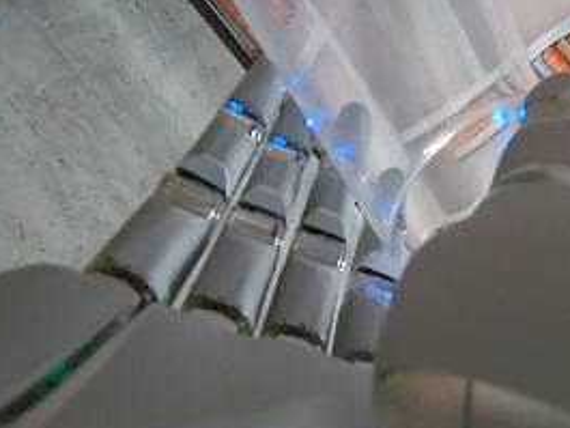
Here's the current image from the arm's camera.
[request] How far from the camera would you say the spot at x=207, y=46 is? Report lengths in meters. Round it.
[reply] approximately 0.95 metres
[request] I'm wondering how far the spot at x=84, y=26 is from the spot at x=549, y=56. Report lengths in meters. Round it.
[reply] approximately 0.63 metres
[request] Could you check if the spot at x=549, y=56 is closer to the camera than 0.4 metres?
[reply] no
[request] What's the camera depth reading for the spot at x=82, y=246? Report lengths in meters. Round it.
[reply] approximately 0.51 metres
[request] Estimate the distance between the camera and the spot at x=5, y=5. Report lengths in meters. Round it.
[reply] approximately 0.58 metres
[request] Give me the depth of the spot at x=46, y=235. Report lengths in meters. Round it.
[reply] approximately 0.48 metres
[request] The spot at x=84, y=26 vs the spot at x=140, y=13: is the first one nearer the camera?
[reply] yes
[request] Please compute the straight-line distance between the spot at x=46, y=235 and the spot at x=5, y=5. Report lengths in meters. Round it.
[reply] approximately 0.26 metres
